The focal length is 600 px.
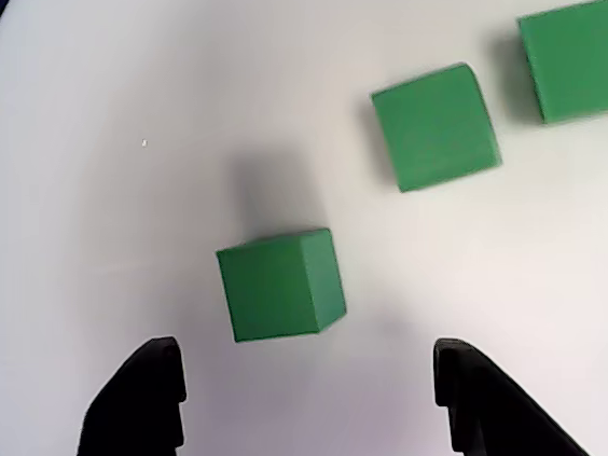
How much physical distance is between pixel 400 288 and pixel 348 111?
0.147 feet

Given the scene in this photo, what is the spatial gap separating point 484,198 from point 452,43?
0.038 meters

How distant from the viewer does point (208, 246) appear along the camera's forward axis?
15.9cm

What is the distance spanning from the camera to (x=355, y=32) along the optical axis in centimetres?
14.1

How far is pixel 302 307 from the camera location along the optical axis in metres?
0.124

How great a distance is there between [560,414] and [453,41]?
96mm

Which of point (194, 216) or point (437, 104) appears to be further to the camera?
point (194, 216)

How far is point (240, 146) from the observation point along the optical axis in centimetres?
15.4

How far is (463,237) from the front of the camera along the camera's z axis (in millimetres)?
136

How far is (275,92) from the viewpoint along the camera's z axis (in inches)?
5.87

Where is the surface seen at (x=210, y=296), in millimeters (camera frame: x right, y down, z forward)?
(-26, 19, 160)

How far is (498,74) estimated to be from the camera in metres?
0.130

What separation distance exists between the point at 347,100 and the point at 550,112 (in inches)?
2.05

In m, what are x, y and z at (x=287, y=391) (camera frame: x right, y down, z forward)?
(-0.005, 0.044, 0.155)

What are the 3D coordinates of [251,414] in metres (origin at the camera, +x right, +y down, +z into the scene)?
(-0.015, 0.052, 0.159)

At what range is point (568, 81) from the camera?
0.347 ft

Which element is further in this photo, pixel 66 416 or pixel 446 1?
pixel 66 416

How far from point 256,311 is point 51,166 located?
0.100 m

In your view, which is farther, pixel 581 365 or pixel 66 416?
pixel 66 416

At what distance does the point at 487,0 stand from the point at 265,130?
66mm

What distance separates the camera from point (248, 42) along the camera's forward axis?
15.1 cm
